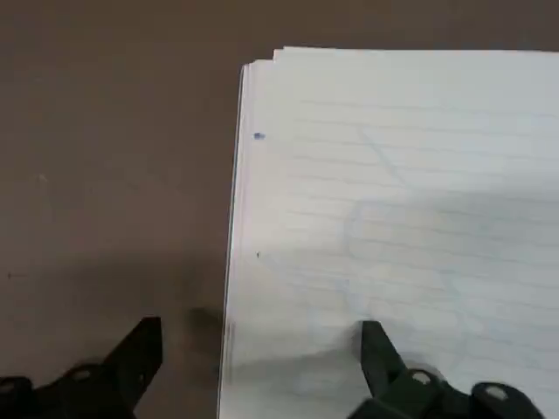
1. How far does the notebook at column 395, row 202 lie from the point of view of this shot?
Depth: 142 mm.
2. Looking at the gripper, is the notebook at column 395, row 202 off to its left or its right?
Confirmed: right.
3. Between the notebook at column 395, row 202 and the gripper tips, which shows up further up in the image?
The notebook at column 395, row 202 is further up in the image.
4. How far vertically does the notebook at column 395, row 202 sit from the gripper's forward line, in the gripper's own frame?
Move 57 mm up.
